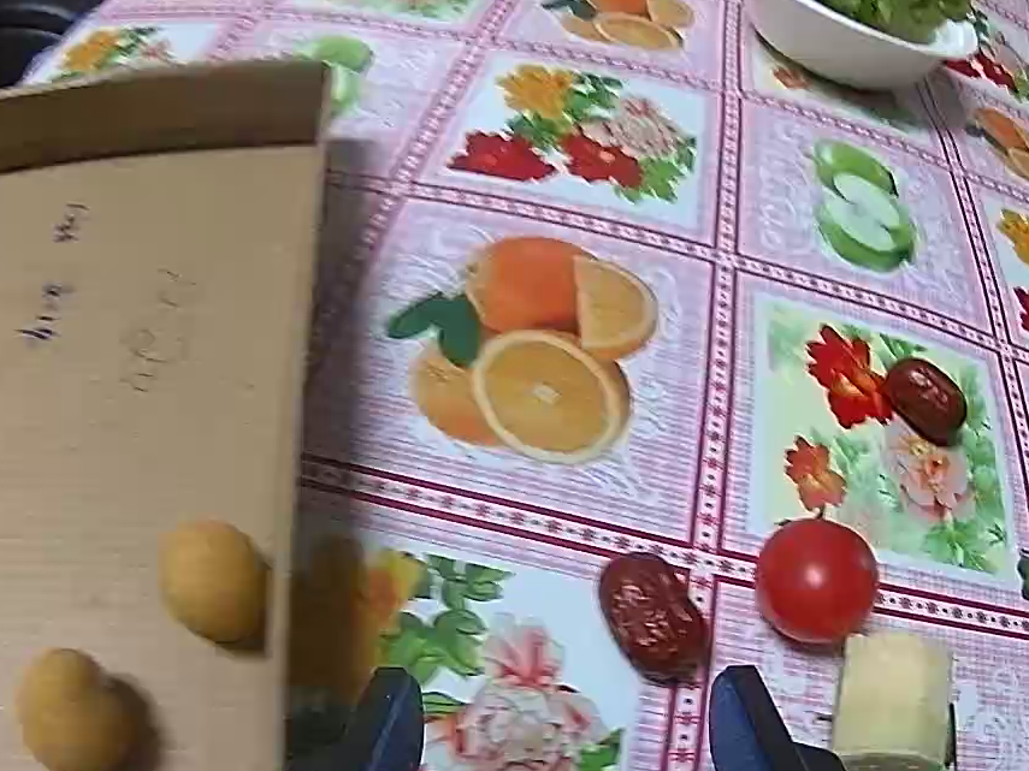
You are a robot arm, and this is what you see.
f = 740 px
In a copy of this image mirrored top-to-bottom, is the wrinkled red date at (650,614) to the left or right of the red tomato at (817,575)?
left

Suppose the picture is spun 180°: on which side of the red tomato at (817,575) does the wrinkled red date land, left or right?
right

